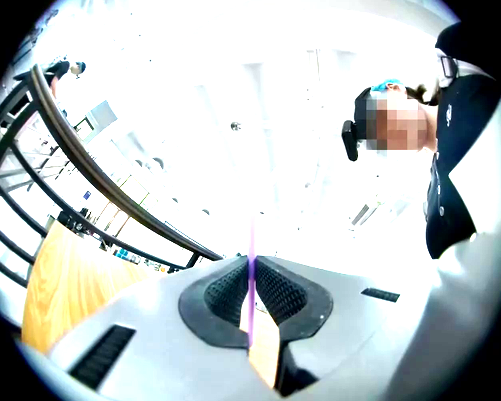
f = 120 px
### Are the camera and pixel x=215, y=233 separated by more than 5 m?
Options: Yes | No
Yes

